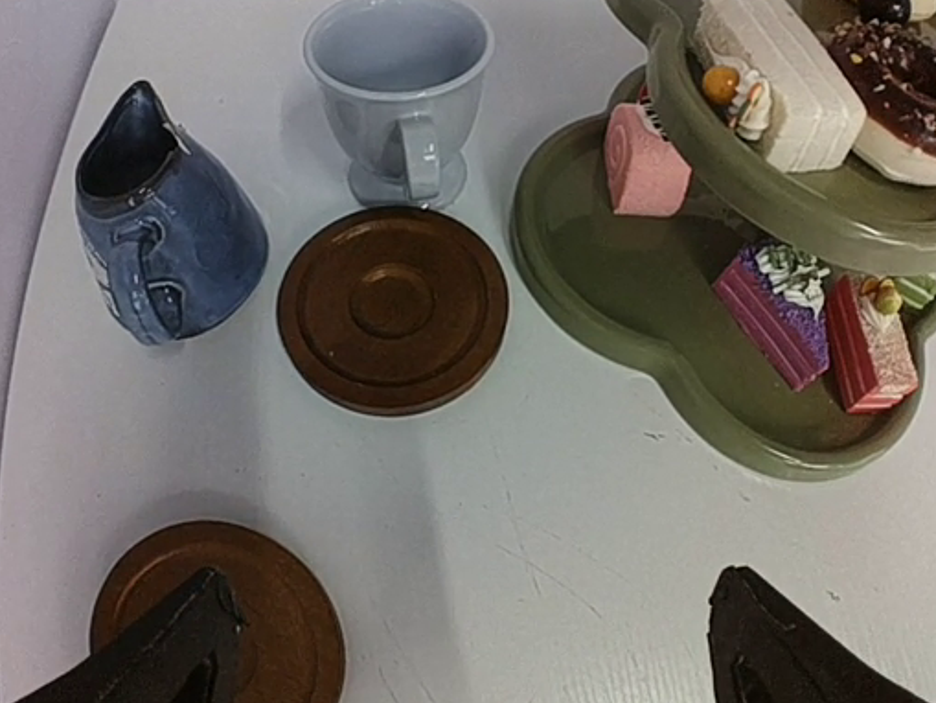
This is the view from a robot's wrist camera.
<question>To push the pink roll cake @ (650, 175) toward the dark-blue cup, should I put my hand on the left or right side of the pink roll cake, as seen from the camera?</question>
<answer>Right</answer>
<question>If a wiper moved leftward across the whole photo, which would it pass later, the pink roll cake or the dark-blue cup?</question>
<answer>The dark-blue cup</answer>
